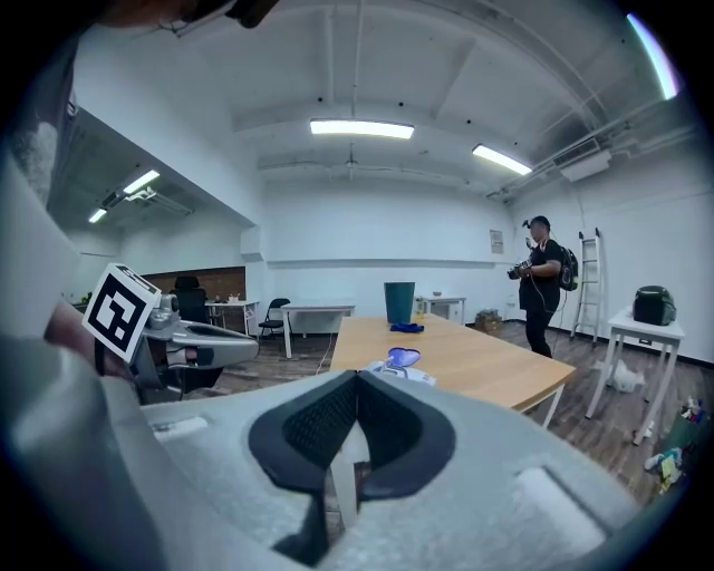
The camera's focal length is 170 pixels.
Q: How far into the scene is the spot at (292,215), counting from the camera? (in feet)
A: approx. 9.2 feet
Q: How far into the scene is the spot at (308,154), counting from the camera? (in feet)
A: approx. 7.7 feet
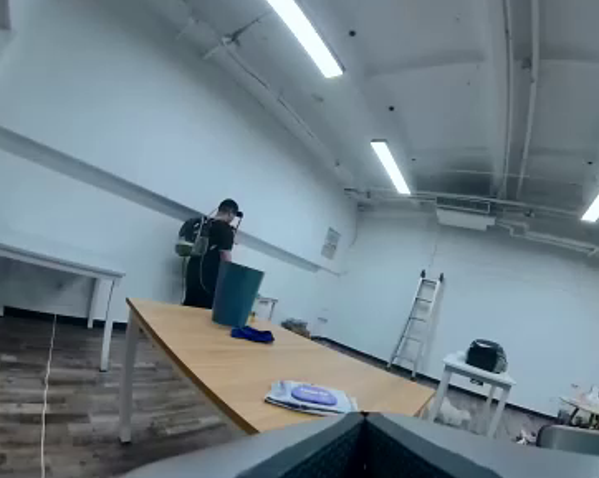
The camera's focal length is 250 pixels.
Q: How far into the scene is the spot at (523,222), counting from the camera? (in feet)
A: approx. 9.4 feet
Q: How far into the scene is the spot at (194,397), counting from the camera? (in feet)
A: approx. 5.3 feet
